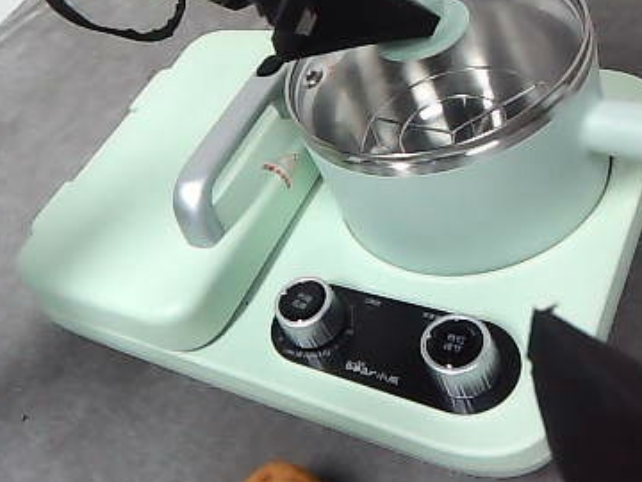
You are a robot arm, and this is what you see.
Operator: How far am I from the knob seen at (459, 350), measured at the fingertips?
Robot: 0.278 m
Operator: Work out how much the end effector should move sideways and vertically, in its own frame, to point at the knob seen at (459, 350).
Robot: right by 0.097 m, then down by 0.152 m
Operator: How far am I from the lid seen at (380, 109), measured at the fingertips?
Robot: 0.352 m
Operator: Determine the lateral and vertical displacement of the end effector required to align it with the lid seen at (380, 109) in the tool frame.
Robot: right by 0.075 m, then down by 0.075 m
